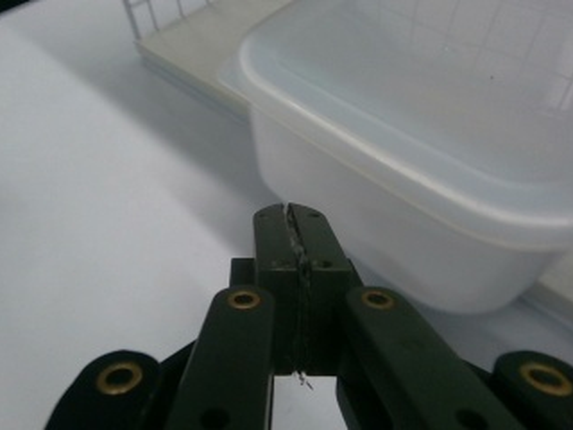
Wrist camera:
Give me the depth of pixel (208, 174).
About 20.9 centimetres
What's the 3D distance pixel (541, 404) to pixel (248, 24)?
About 27.5 centimetres
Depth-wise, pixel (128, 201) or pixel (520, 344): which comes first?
Pixel (520, 344)
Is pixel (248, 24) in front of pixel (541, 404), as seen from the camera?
No
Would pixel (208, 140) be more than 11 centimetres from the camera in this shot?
Yes
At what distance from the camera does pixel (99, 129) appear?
About 23.3 centimetres
